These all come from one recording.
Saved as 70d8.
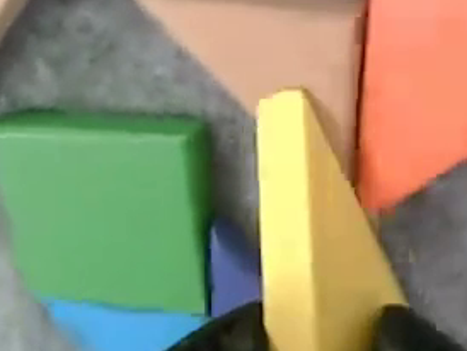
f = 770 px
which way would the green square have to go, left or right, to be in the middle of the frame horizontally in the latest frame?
right
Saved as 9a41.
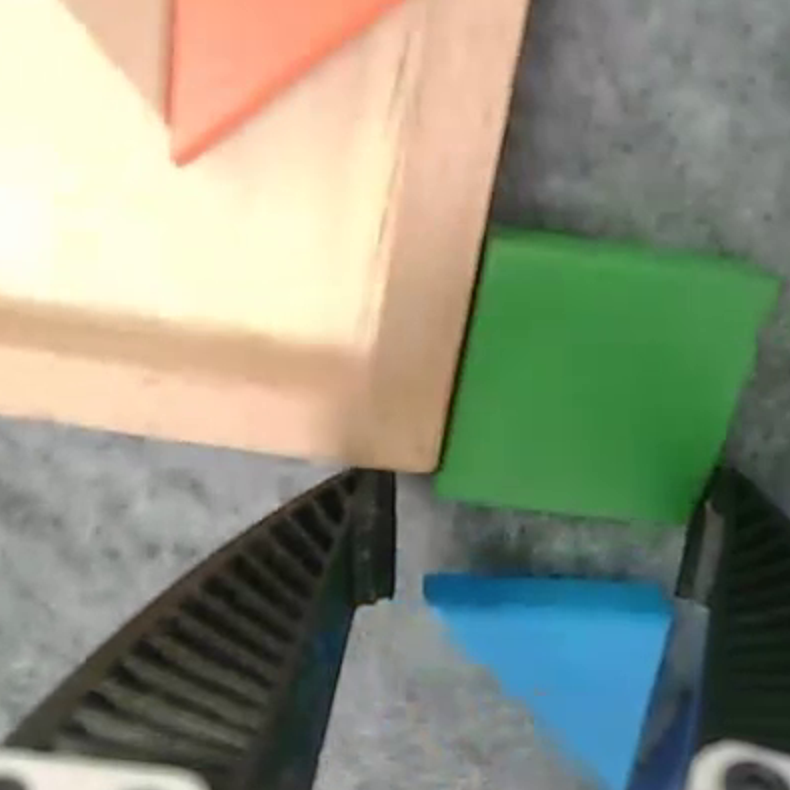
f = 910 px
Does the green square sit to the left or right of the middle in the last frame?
right
